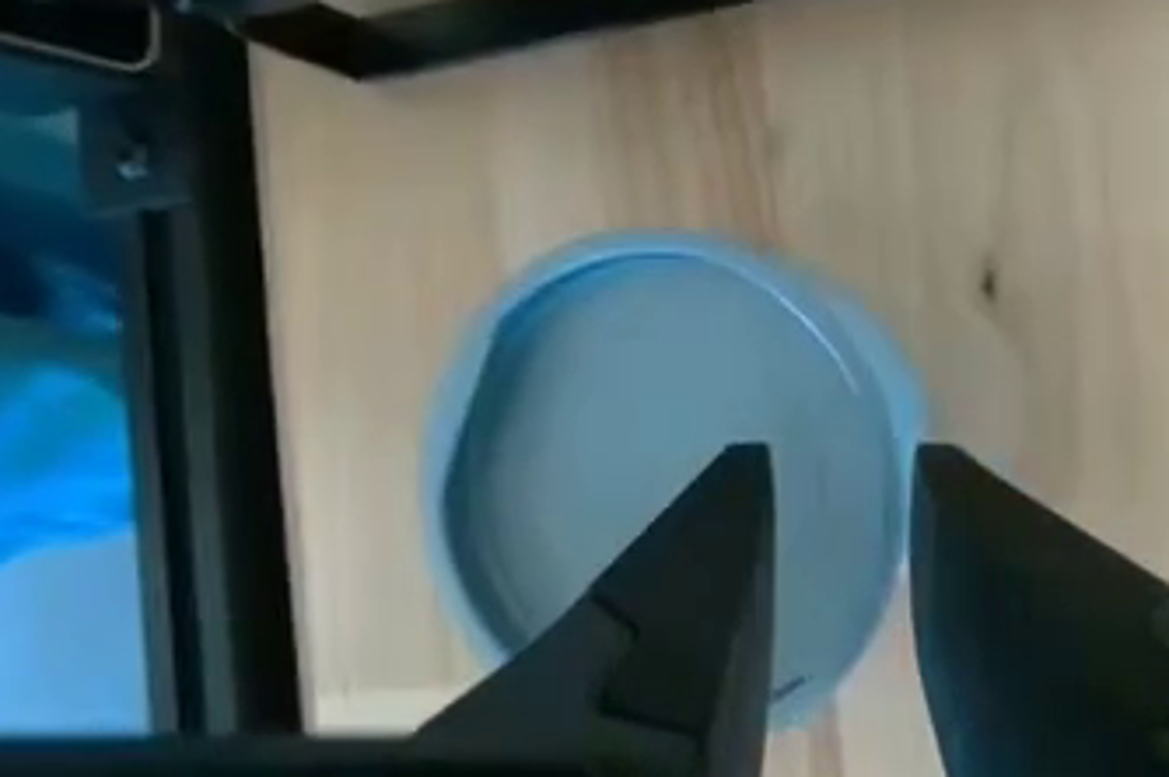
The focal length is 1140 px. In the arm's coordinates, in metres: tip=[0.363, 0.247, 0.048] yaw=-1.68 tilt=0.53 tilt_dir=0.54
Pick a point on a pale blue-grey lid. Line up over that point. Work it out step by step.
Pale blue-grey lid: pixel (663, 348)
Spot straight below the gripper: (958, 443)
Gap right in the image ≈ -0.031 m
Gap up in the image ≈ 0.013 m
Image right, in the arm's axes = (cos(yaw), sin(yaw)) = (cos(-1.68), sin(-1.68)) = (-0.109, -0.994)
Image up, in the arm's axes = (-sin(yaw), cos(yaw)) = (0.994, -0.109)
Move = gap right * image right + gap up * image up = -0.031 * (-0.109, -0.994) + 0.013 * (0.994, -0.109) = (0.016, 0.029) m
Target = tip + move = (0.363, 0.247) + (0.016, 0.029) = (0.379, 0.276) m
Distance to move = sqrt(0.016^2 + 0.029^2) = 0.033 m
Lined up before moving (within 0.02 m)? 0.033 >= 0.02, so no
